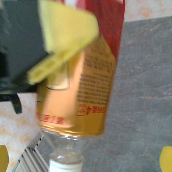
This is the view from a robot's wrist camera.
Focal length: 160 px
The held bottle at (x=82, y=80) is located 2.0 inches from the end effector's fingertips.
Measured at the fingertips, my distance to the cap at (x=66, y=169) is 2.1 inches.
